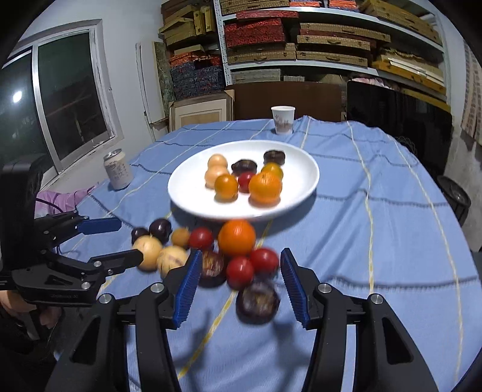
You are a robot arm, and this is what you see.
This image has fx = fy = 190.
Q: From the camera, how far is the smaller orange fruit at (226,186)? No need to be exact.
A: 275 millimeters.
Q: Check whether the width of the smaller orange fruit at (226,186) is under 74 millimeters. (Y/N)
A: Y.
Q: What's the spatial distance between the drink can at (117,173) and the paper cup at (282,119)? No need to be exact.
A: 473 millimeters.
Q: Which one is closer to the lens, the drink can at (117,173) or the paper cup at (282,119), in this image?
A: The drink can.
